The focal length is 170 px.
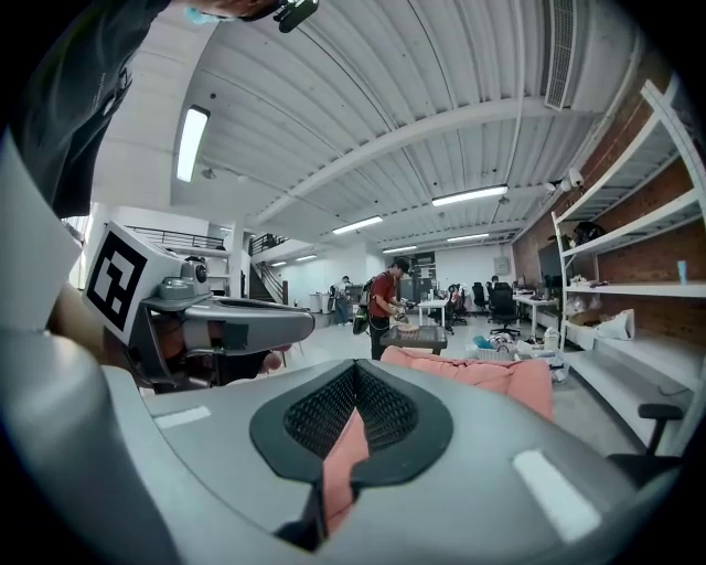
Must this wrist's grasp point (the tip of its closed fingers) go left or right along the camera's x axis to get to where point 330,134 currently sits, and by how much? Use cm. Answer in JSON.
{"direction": "left", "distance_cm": 28.0}

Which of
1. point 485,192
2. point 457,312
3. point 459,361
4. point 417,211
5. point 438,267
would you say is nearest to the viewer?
point 459,361

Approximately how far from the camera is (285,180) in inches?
94.66

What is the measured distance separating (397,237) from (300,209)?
10.946 feet

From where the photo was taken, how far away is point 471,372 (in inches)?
18.82

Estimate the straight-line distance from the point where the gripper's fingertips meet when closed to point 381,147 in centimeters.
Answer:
220.5

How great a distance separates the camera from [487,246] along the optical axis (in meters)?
4.590

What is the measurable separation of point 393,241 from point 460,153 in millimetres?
3752

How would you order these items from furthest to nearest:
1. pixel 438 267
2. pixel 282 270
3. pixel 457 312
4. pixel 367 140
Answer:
1. pixel 282 270
2. pixel 438 267
3. pixel 457 312
4. pixel 367 140

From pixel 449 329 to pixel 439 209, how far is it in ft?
9.521

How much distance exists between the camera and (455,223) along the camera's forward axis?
13.890ft

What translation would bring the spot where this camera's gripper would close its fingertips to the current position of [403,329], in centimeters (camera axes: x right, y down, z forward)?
(54.9, 50.8, 167.7)

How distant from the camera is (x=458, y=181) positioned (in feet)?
7.855

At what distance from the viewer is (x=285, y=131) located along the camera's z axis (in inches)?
57.99

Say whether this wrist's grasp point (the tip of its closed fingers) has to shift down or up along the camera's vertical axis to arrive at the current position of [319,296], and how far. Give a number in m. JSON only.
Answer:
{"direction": "down", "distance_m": 0.496}

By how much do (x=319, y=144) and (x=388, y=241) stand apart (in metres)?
4.104

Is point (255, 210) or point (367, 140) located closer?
point (367, 140)

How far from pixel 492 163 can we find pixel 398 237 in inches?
146.69

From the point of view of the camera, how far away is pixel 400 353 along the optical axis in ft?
2.232

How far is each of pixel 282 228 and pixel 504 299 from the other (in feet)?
18.884

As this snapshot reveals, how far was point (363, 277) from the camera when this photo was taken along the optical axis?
474.2cm

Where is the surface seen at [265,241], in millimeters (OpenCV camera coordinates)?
(-3299, -1408, 5660)

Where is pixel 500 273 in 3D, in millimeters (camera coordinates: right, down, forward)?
(4754, -199, 4439)

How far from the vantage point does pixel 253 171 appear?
6.769ft

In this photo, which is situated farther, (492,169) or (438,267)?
(438,267)

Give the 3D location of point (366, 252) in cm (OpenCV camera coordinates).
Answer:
(35.4, -79.2, 482.1)
